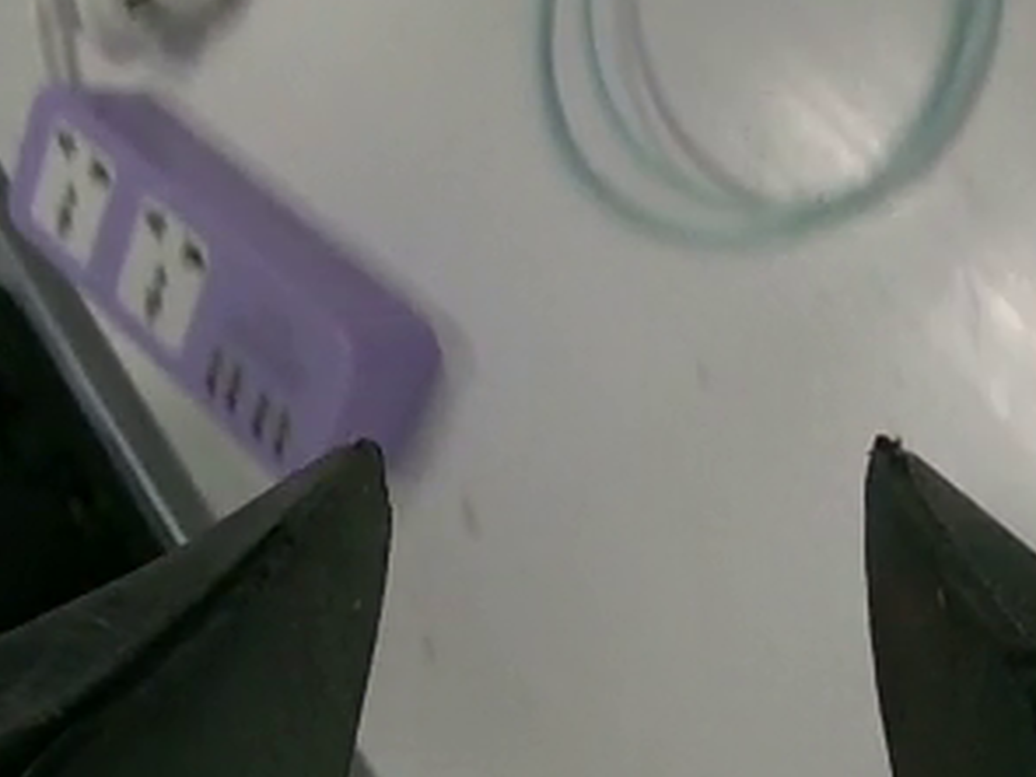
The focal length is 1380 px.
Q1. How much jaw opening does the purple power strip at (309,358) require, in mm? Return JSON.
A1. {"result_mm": 55}

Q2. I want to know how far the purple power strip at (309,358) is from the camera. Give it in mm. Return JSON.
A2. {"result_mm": 350}

